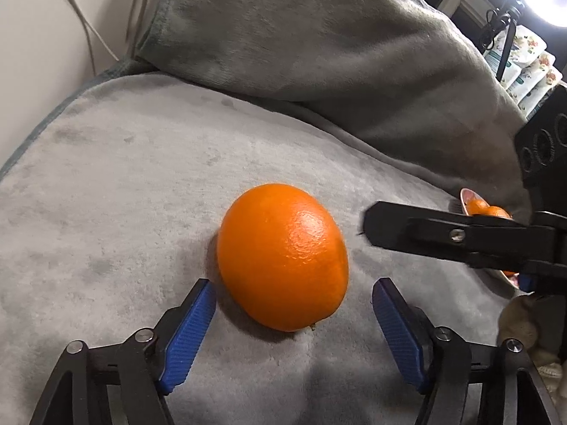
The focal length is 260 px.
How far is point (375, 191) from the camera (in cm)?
26.1
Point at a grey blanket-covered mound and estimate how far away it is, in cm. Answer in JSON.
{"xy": [95, 230], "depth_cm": 11.3}
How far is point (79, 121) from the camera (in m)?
0.145
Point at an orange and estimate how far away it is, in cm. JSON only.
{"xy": [282, 257], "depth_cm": 10.2}
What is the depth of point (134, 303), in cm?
10.2
